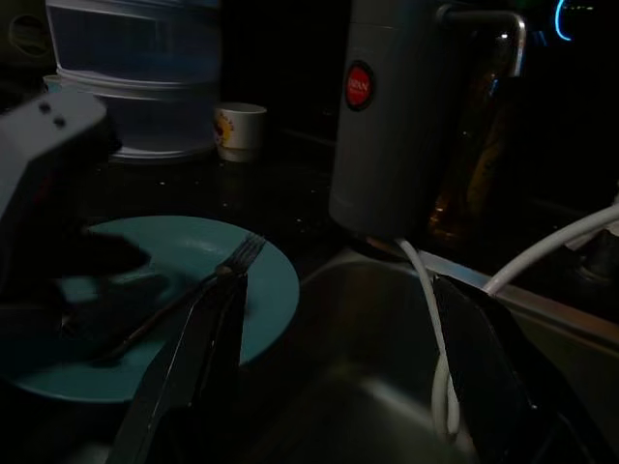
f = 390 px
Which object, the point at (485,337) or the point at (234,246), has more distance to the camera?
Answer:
The point at (234,246)
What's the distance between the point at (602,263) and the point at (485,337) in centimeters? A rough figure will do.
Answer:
Approx. 39 centimetres
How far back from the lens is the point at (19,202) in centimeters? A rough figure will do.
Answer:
Approx. 17 centimetres
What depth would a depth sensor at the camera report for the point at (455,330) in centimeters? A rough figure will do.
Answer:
Approx. 10 centimetres
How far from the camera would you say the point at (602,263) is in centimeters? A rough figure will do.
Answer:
Approx. 38 centimetres
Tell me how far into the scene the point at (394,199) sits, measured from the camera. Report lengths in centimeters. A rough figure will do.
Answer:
Approx. 41 centimetres
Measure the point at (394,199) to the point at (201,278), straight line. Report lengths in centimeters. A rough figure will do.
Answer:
Approx. 21 centimetres
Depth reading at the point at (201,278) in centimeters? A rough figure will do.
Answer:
Approx. 33 centimetres
